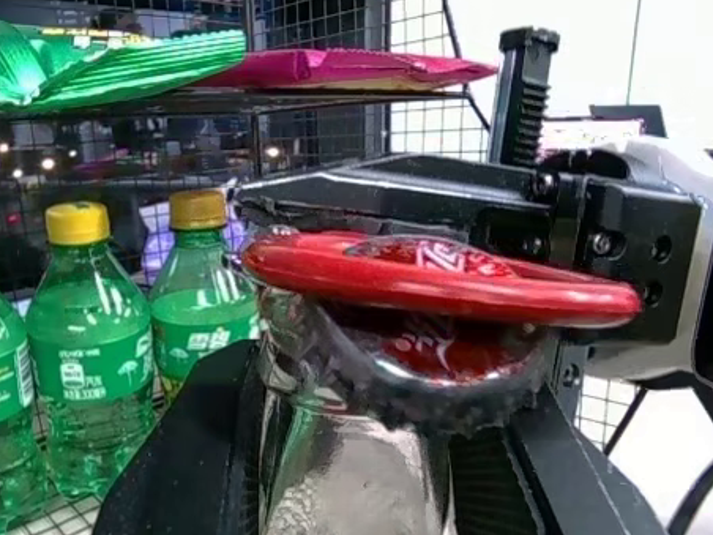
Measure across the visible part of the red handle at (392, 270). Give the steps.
Actual size: about 4.3 cm
Opposite edges: (245, 251), (639, 302)
Size in the image = sqrt((639 - 245)^2 + (302 - 251)^2) = 397 px
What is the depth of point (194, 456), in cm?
6.8
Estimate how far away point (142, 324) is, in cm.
32.1
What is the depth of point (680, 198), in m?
0.124
